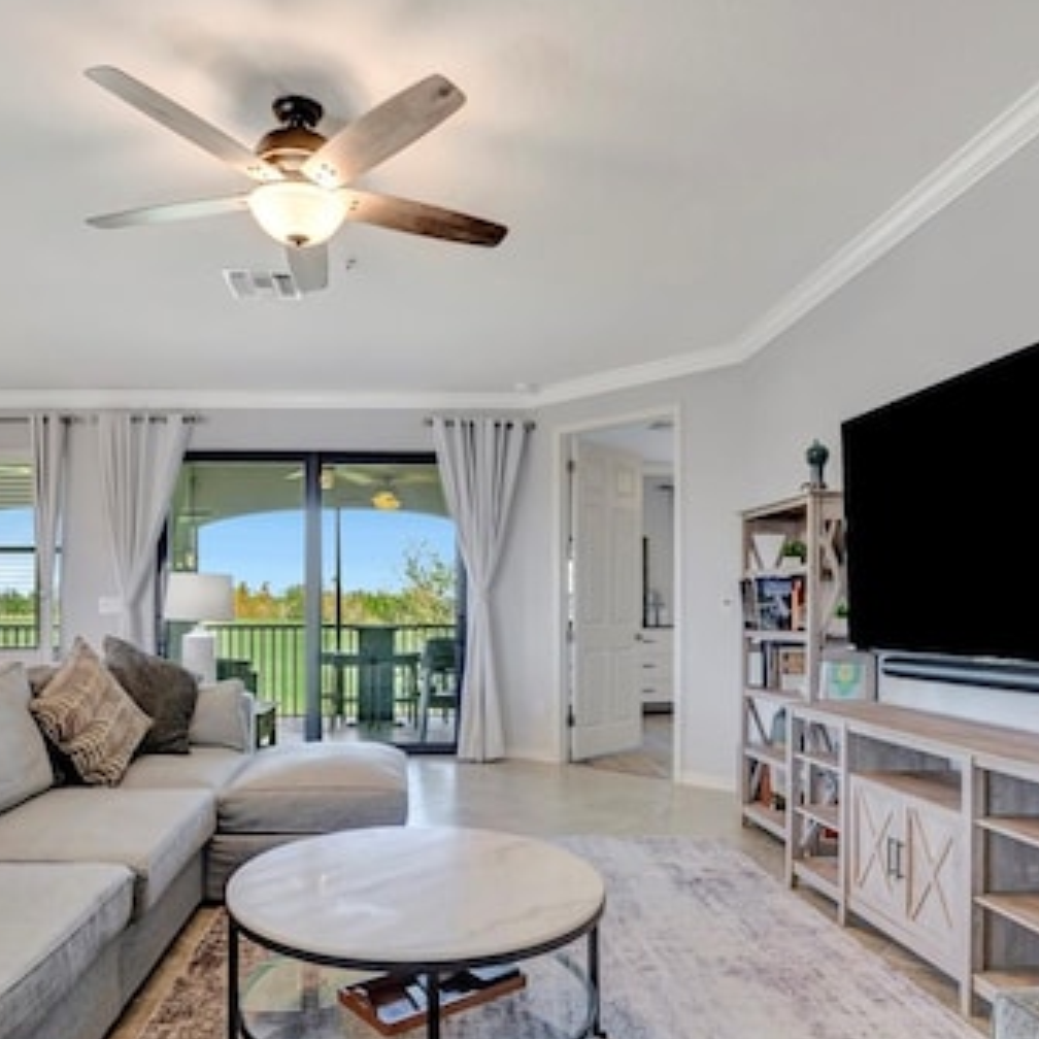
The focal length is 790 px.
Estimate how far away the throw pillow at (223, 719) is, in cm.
371.5
